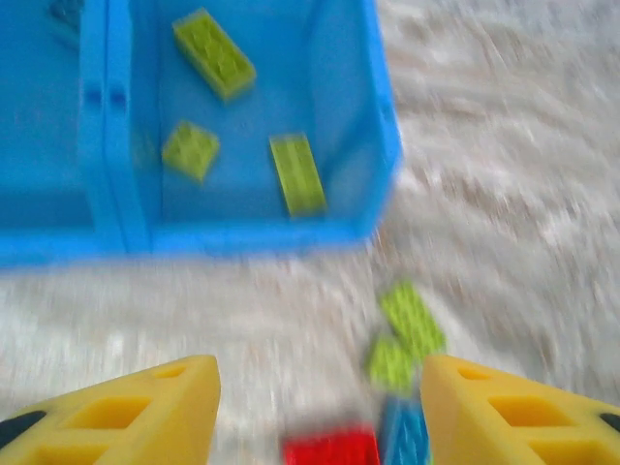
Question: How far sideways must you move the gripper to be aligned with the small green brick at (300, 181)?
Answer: Left 1.5 centimetres

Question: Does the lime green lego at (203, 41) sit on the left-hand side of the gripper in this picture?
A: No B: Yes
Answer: B

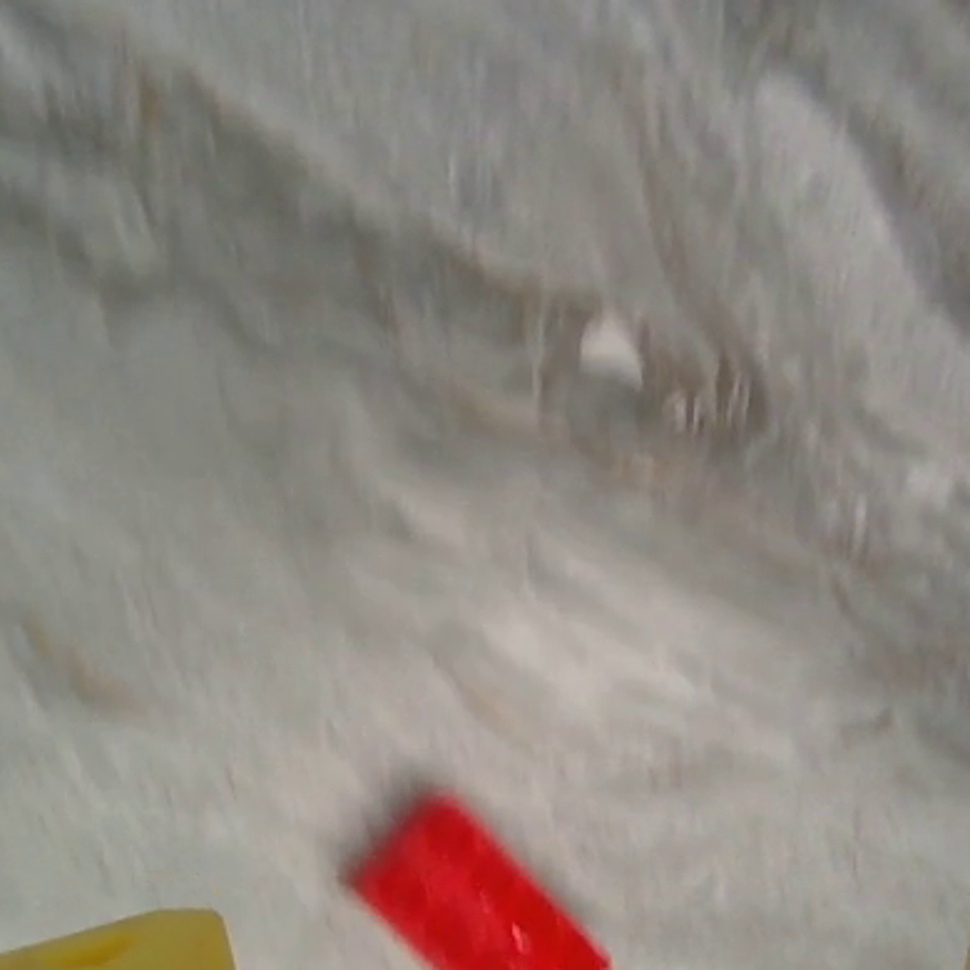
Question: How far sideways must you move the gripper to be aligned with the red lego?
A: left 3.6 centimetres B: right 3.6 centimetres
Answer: A

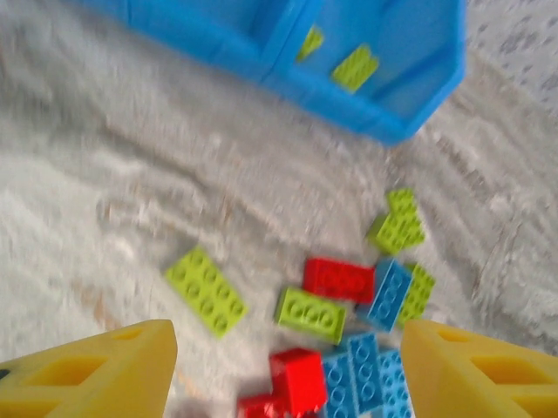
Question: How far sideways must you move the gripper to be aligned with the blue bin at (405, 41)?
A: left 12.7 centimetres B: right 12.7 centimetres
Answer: B

